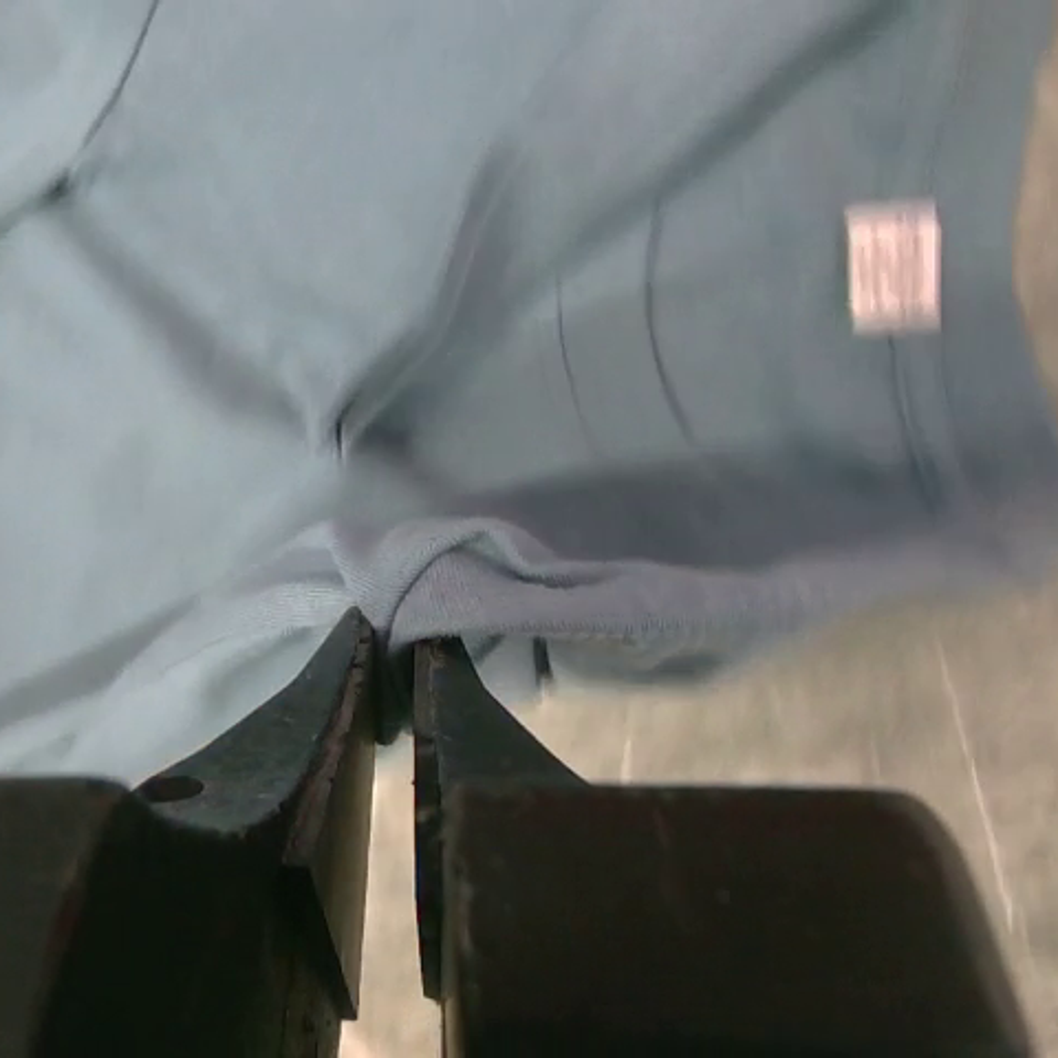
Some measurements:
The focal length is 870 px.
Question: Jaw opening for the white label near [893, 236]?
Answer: roughly 2.2 cm

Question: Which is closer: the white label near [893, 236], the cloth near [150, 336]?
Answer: the white label

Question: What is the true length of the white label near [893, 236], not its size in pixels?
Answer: roughly 3.1 cm

